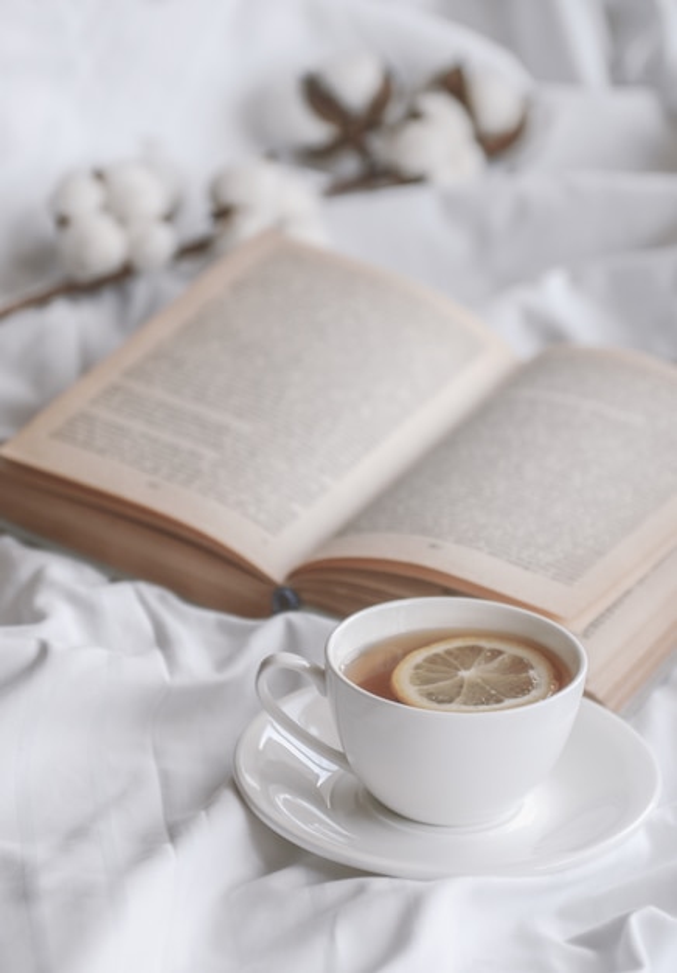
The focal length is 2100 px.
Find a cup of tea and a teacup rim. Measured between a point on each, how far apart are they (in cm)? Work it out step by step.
Cup of tea: at (443, 703), depth ~ 73.4 cm
Teacup rim: at (465, 602), depth ~ 78.5 cm
Difference across the image ~ 3.4 cm
Depth difference = 78.5 - 73.4 = 5.1 cm
Distance = sqrt(difference across the image**2 + depth difference**2) = sqrt(3.4**2 + 5.1**2) = 6.1 cm
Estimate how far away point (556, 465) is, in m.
0.970
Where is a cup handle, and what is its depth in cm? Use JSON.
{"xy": [283, 715], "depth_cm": 77.2}
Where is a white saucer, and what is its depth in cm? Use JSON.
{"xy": [412, 849], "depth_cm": 73.7}
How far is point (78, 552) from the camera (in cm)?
100.9
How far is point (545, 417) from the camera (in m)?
1.017
